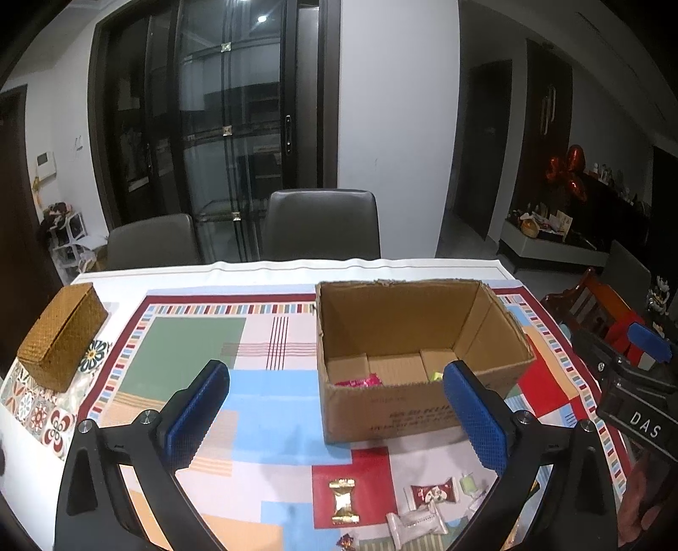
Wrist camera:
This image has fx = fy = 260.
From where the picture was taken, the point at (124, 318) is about 457 mm away.
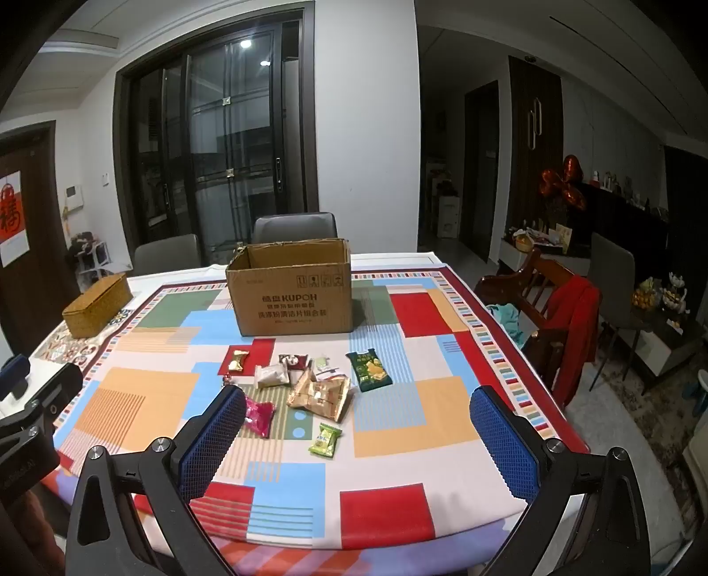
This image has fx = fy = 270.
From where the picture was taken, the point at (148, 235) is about 1720 mm away.
